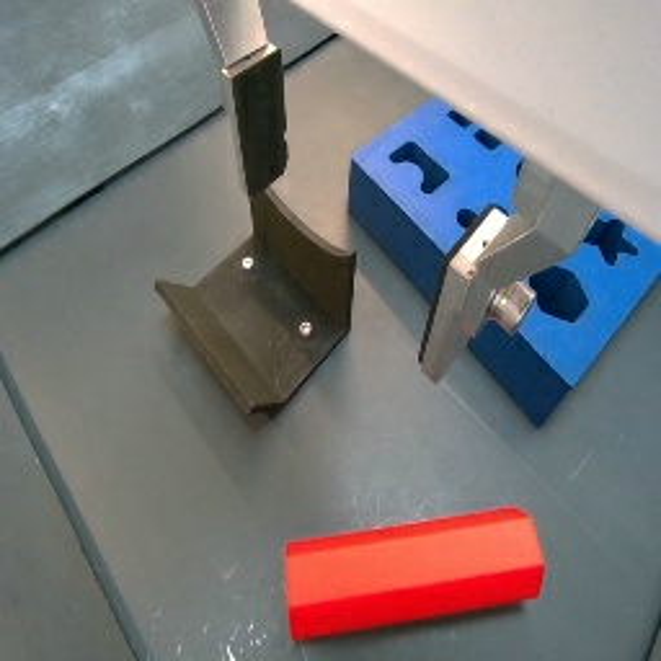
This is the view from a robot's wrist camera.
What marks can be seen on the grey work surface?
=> It has light scratches and scuff marks.
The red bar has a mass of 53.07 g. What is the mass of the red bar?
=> The red bar has a mass of 53.07 g.
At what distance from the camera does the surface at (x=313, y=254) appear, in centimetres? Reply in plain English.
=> Somewhere near 31.7 centimetres.
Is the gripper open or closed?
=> The gripper is open, with a wide gap between its fingers.
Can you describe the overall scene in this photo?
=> A gripper's two metal fingers reach in over a grey work surface. Below them are a dark angled bracket held by two screws, a blue block with shaped cutouts, and a red faceted bar lying on its side. Nothing is held between the fingers.
